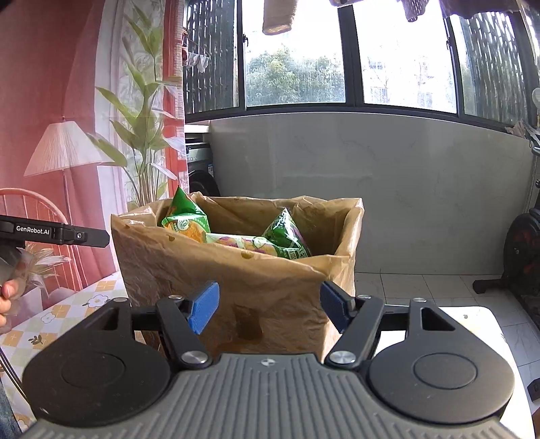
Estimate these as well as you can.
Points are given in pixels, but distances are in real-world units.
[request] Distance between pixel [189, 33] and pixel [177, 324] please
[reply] 2.19m or so.
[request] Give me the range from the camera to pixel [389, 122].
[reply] Pixel [389, 122] sits about 1.21m away.
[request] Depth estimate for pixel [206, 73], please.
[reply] Roughly 1.58m.
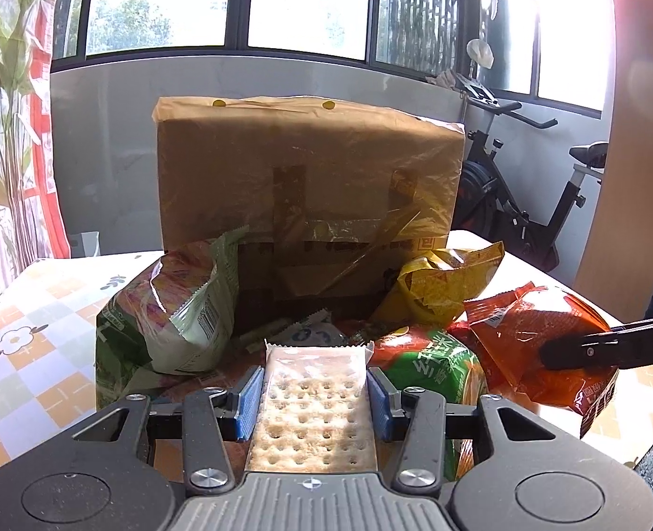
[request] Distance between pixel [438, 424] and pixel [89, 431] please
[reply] 0.09m or so.
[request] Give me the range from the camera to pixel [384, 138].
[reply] Pixel [384, 138] sits about 0.30m away.
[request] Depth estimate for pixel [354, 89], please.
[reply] Roughly 1.61m.
